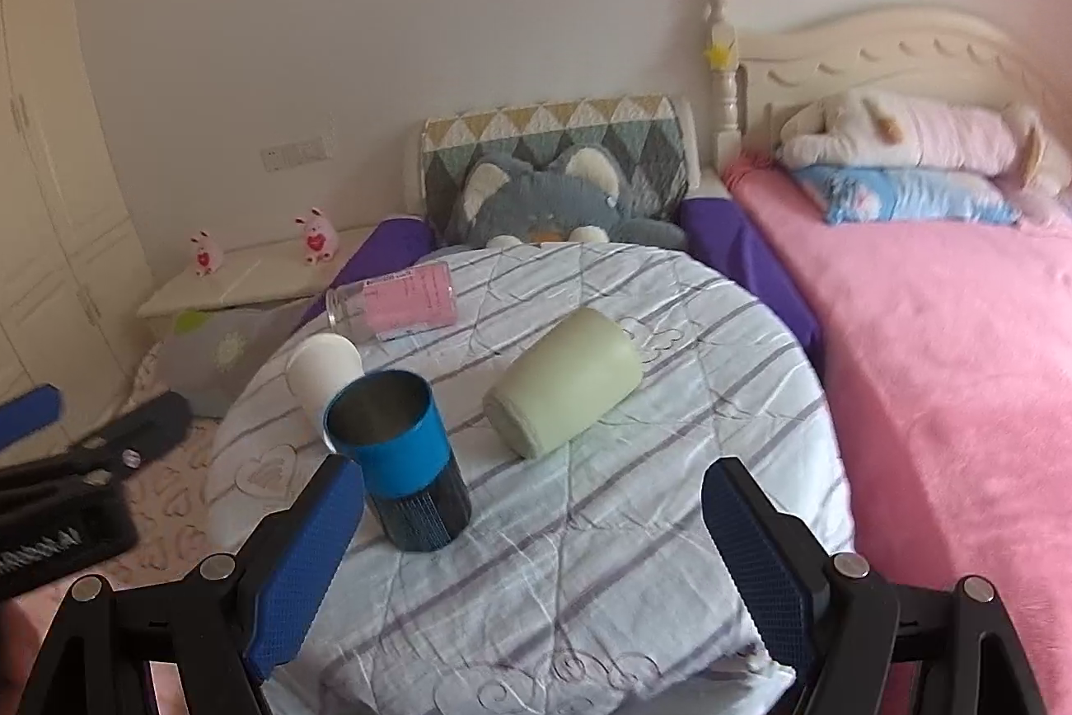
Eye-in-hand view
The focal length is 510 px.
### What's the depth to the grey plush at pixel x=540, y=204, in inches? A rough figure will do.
Around 44 in

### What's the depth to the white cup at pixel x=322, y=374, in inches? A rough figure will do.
Around 16 in

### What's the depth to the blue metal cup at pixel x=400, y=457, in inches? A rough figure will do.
Around 10 in

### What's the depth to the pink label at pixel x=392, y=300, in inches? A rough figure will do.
Around 20 in

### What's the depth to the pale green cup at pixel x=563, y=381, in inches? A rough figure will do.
Around 14 in

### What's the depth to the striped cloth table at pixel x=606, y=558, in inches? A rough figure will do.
Around 11 in

